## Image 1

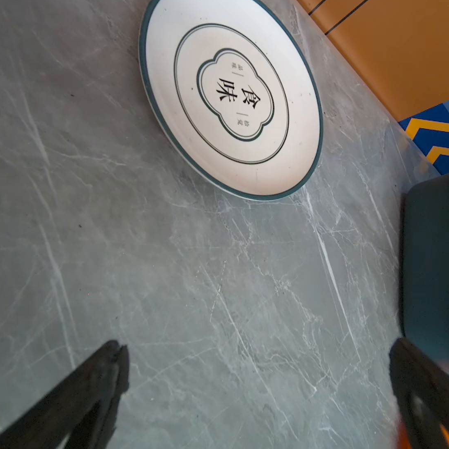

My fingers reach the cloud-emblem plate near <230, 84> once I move 2 centimetres to the left, 6 centimetres up and 19 centimetres forward.
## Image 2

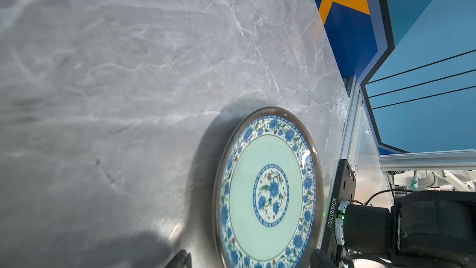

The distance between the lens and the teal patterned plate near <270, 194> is 17 centimetres.
